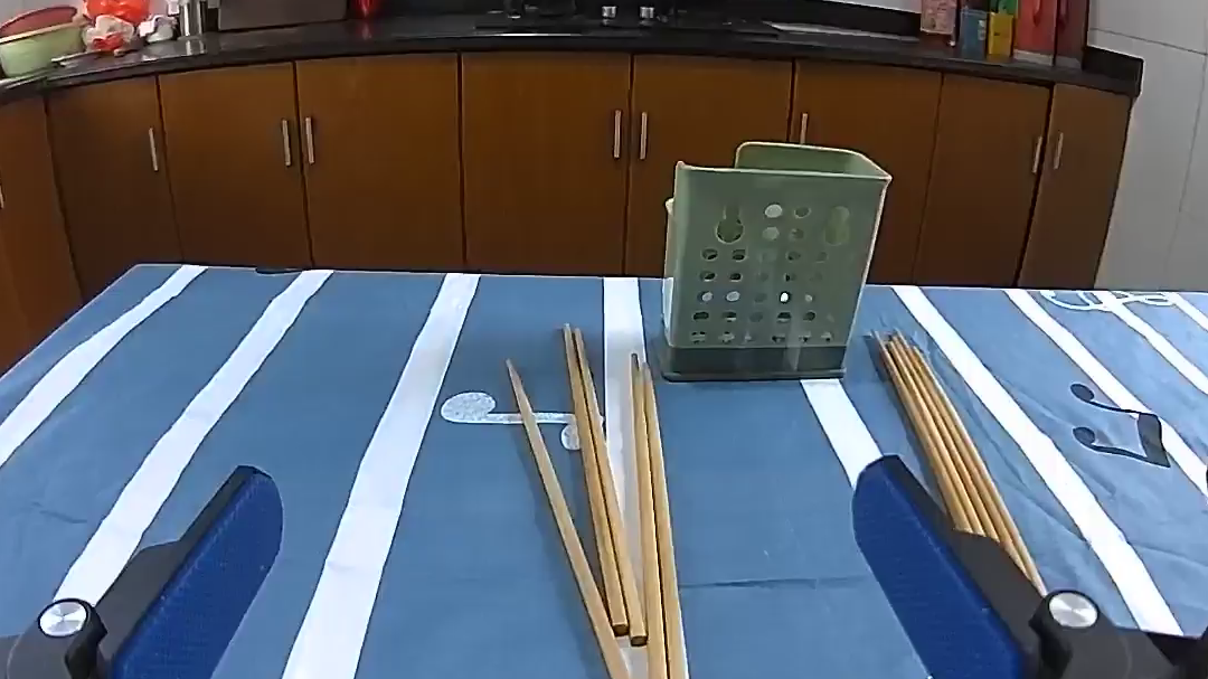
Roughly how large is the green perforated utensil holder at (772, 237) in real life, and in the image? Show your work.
Actual size ~ 15.3 cm
Edges: (772, 377), (780, 144)
Apparent size = sqrt((780 - 772)**2 + (377 - 144)**2) = 233 px
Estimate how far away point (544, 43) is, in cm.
141.6
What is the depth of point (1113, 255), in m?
1.633
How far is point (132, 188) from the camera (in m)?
1.487
